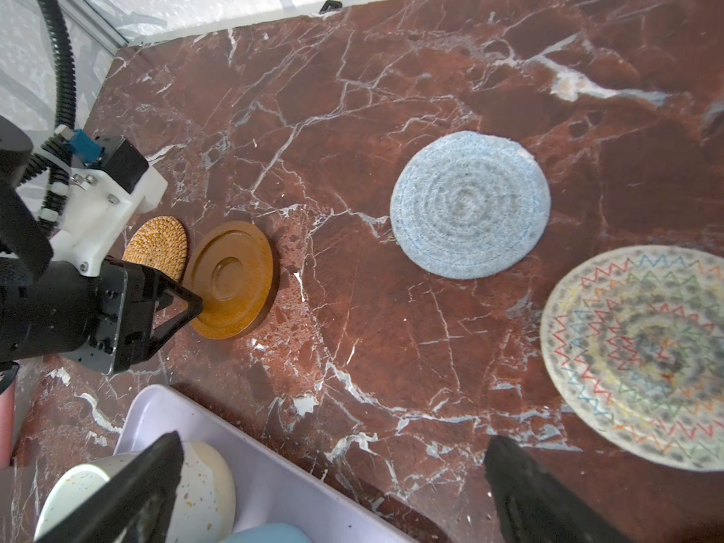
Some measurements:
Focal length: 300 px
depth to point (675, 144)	20.9 cm
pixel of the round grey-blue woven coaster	(470, 202)
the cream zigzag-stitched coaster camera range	18.1 cm
